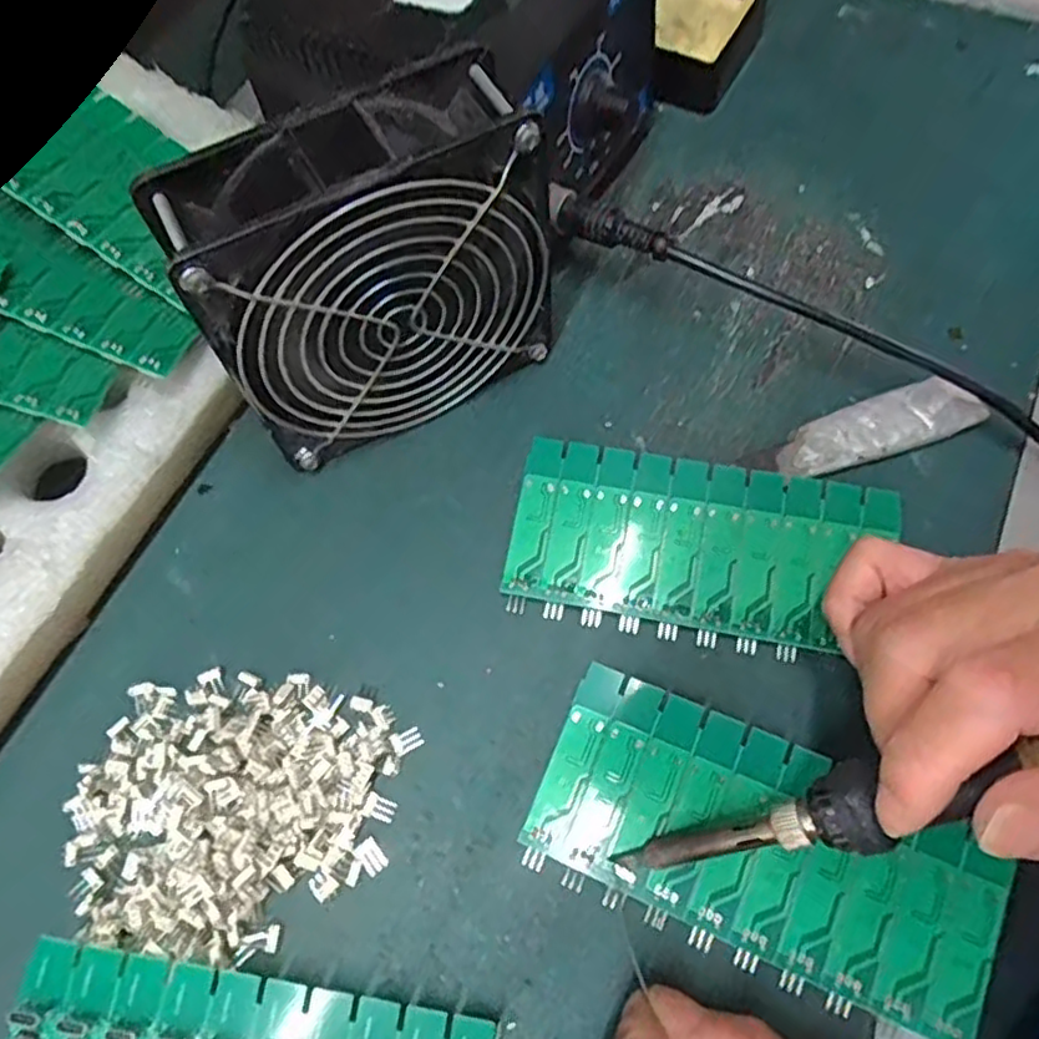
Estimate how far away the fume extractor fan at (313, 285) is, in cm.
28.0
